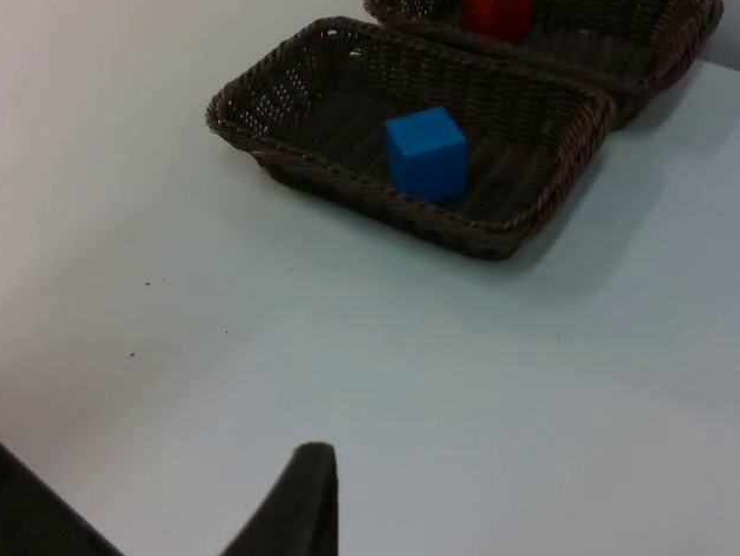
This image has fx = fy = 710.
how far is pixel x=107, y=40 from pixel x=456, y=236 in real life 504 mm
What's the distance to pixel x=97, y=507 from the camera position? 417 mm
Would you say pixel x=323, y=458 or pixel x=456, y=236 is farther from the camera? pixel x=456, y=236
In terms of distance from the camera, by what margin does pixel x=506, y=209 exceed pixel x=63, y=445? 109 mm
